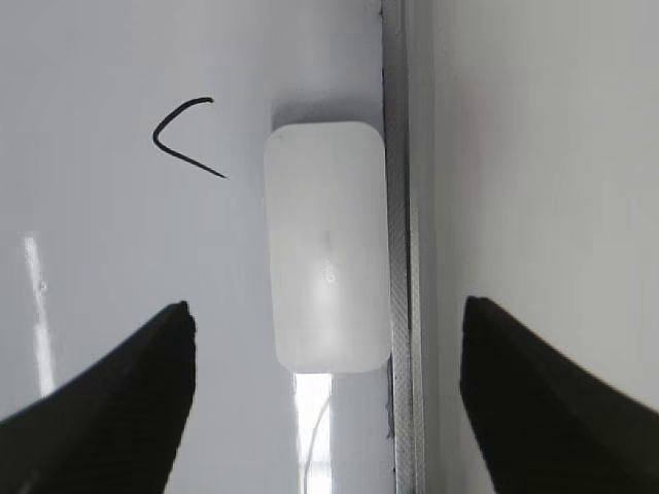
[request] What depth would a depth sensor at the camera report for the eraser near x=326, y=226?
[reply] Somewhere near 295 millimetres.
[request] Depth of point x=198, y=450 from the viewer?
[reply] I'd estimate 315 millimetres.
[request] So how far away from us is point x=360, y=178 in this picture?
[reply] It's roughly 289 millimetres from the lens.
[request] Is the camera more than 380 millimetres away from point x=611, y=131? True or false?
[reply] False.
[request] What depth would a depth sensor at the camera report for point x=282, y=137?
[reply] About 286 millimetres.
